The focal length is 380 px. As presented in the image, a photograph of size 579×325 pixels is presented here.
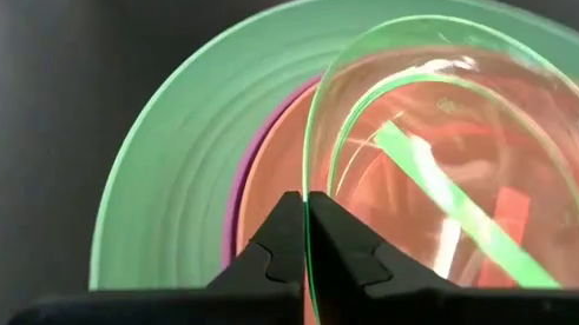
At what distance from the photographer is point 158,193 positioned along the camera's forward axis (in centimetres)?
15.1

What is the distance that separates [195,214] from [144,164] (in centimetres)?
3.0

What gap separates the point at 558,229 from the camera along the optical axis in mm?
150

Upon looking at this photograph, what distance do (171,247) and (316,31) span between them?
126 millimetres

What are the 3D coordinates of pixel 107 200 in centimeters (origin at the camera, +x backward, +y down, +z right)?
(-13.6, 1.4, -6.7)

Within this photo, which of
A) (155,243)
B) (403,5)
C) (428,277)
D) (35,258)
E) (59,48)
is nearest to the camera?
(428,277)

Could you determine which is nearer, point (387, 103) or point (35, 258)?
point (387, 103)

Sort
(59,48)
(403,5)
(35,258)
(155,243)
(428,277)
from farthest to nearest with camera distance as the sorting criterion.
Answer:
(59,48) > (403,5) > (35,258) > (155,243) > (428,277)

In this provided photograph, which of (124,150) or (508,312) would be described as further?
(124,150)

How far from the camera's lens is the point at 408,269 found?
66 mm

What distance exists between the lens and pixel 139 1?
24.7 cm

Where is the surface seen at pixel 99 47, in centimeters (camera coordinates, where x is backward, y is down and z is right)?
(-22.8, -7.2, -11.8)

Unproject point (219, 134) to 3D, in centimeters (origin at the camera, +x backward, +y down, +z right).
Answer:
(-17.6, -1.3, -3.3)

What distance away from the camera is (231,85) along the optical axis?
18.1 cm

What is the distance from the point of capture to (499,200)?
0.493ft

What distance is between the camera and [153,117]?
15.5cm

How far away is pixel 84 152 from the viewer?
195 mm

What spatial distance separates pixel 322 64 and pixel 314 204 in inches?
4.67

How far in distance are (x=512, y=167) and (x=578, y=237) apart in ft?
0.112

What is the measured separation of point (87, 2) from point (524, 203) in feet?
0.894

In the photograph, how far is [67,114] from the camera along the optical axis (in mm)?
205

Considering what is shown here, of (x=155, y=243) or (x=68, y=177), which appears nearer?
(x=155, y=243)

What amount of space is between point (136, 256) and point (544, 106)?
0.164 meters
